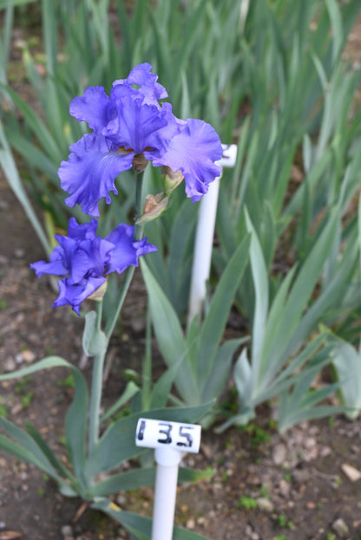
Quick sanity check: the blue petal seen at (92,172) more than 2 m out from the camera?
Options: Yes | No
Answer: No
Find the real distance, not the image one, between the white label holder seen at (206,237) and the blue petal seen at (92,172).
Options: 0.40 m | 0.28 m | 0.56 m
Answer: 0.56 m
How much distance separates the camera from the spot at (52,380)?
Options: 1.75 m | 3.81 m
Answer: 1.75 m
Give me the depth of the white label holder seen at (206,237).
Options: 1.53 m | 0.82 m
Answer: 1.53 m
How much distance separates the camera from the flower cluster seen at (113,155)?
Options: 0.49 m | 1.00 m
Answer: 1.00 m
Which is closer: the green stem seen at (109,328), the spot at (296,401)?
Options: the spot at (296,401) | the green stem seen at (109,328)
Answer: the green stem seen at (109,328)
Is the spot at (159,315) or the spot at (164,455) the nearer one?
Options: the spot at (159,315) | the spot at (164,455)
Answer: the spot at (164,455)
